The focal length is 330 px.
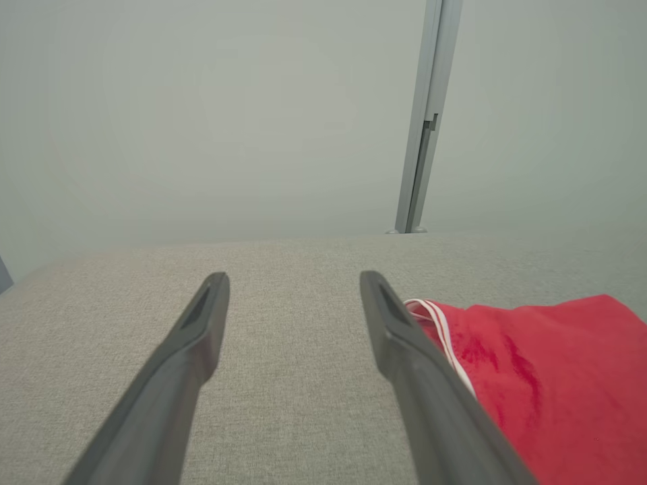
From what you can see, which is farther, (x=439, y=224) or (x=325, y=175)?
(x=439, y=224)

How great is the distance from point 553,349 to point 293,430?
0.192m

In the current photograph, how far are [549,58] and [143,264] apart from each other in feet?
2.821

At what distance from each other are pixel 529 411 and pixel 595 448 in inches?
1.44

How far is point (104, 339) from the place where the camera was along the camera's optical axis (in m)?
0.279

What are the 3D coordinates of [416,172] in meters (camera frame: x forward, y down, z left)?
(0.779, -0.162, -0.213)

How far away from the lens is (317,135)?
69.7 cm

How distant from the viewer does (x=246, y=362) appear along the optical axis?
0.845 feet

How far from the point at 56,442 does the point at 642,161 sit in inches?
47.35

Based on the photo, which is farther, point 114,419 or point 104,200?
point 104,200

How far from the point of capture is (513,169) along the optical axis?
2.615 ft

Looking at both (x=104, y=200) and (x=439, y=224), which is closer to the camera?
(x=104, y=200)

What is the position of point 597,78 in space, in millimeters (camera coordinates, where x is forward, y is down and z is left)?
(728, -354, -591)

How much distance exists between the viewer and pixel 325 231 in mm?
788

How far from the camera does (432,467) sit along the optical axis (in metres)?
0.059

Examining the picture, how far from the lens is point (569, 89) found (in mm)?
731

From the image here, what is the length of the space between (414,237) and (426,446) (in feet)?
1.451

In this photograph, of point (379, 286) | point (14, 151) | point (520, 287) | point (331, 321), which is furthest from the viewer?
point (14, 151)

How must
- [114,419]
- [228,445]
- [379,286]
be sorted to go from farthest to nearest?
1. [228,445]
2. [379,286]
3. [114,419]

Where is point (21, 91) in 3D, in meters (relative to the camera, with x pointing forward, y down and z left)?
(0.574, -0.288, 0.568)

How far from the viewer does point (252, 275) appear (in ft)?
1.239

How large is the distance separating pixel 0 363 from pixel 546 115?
3.269 ft

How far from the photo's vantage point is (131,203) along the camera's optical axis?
2.284ft
